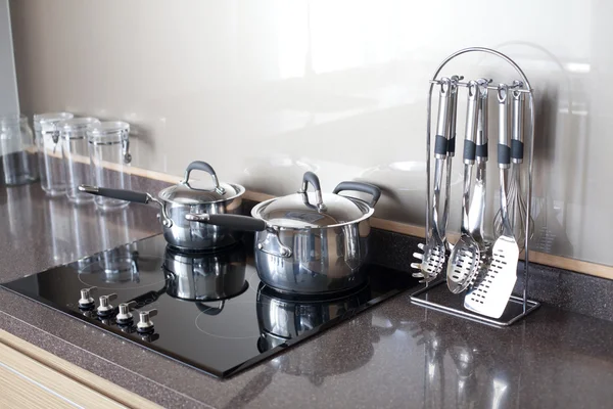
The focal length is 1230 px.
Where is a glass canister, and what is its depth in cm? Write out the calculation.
Position in the image: (109, 158)
Edges: (107, 122), (112, 208)
Span in the image = √((112 - 107)² + (208 - 122)²) = 86 px
Real span ≈ 18.5 cm
Distance = focal length · real span / span in the image = 1230 · 18.5 / 86 = 264.6 cm
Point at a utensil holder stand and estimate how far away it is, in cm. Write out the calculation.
Position in the image: (435, 286)
Edges: (476, 321), (490, 49)
Span in the image = √((490 - 476)² + (321 - 49)²) = 272 px
Real span ≈ 43.7 cm
Distance = focal length · real span / span in the image = 1230 · 43.7 / 272 = 197.6 cm
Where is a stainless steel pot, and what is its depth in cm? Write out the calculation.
Position in the image: (309, 237)
Edges: (188, 219), (368, 235)
Span in the image = √((368 - 188)² + (235 - 219)²) = 181 px
Real span ≈ 29.6 cm
Distance = focal length · real span / span in the image = 1230 · 29.6 / 181 = 201.1 cm
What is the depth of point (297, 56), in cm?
224.5
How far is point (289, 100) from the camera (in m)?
2.282
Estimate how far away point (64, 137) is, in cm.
268.6
